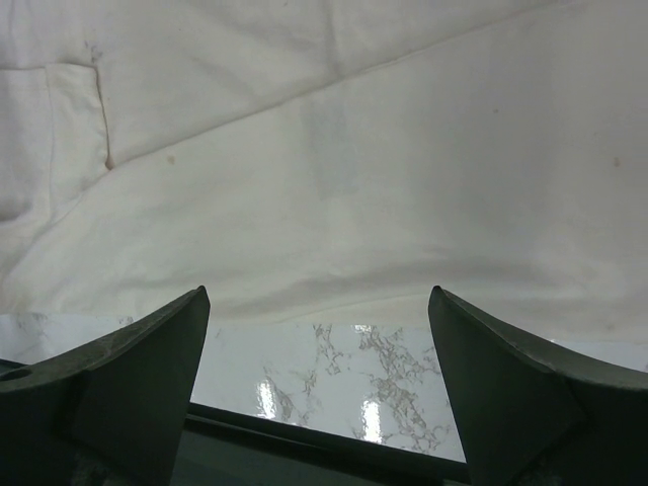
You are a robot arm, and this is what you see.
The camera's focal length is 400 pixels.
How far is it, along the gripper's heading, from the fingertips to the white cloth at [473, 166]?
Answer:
Close to 97 millimetres.
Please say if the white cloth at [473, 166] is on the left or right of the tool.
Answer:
Right!
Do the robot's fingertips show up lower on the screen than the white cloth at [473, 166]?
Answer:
Yes.
